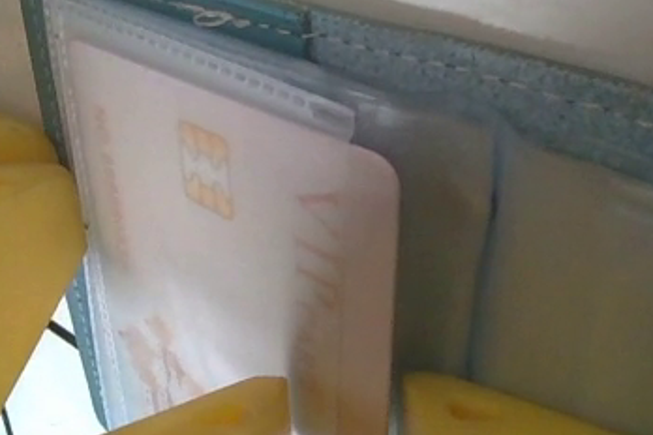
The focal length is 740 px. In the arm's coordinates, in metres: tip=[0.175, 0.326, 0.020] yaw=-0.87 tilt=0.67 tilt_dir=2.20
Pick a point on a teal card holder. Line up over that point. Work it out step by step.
Teal card holder: at (629, 299)
Where the gripper would land: (346, 410)
Offset right in the picture ≈ 0.029 m
Offset up in the picture ≈ 0.025 m
Picture right, in the arm's axes = (cos(yaw), sin(yaw)) = (cos(-0.87), sin(-0.87)) = (0.645, -0.764)
Picture up, in the arm's axes = (-sin(yaw), cos(yaw)) = (0.764, 0.645)
Move = offset right × picture right + offset up × picture up = 0.029 × (0.645, -0.764) + 0.025 × (0.764, 0.645) = (0.038, -0.006) m
Goal = tip + move = (0.175, 0.326) + (0.038, -0.006) = (0.213, 0.320) m
Length of the move = √(0.038² + (-0.006)²) = 0.038 m
Lined up before the move (within 0.02 m)? 0.038 ≥ 0.02, so no
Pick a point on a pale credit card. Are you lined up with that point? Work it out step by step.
Pale credit card: at (233, 224)
Where the gripper would land: (346, 410)
Offset right in the picture ≈ -0.018 m
Offset up in the picture ≈ 0.020 m
Picture right, in the arm's axes = (cos(yaw), sin(yaw)) = (cos(-0.87), sin(-0.87)) = (0.645, -0.764)
Picture up, in the arm's axes = (-sin(yaw), cos(yaw)) = (0.764, 0.645)
Move = offset right × picture right + offset up × picture up = -0.018 × (0.645, -0.764) + 0.020 × (0.764, 0.645) = (0.004, 0.027) m
Goal = tip + move = (0.175, 0.326) + (0.004, 0.027) = (0.179, 0.353) m
Length of the move = √(0.004² + 0.027²) = 0.027 m
Lined up (within 0.02 m)? 0.027 ≥ 0.02, so no
